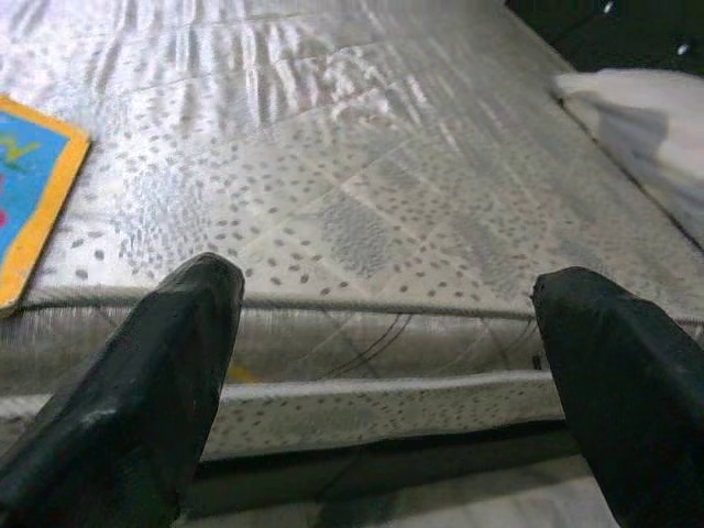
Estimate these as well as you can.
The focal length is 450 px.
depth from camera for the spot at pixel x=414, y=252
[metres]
approximately 0.41 m
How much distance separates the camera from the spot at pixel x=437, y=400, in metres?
approximately 0.43 m
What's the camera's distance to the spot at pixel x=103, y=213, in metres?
approximately 0.31 m
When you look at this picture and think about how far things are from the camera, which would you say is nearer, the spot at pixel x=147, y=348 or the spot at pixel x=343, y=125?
the spot at pixel x=147, y=348
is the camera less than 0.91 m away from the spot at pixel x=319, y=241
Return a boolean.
true
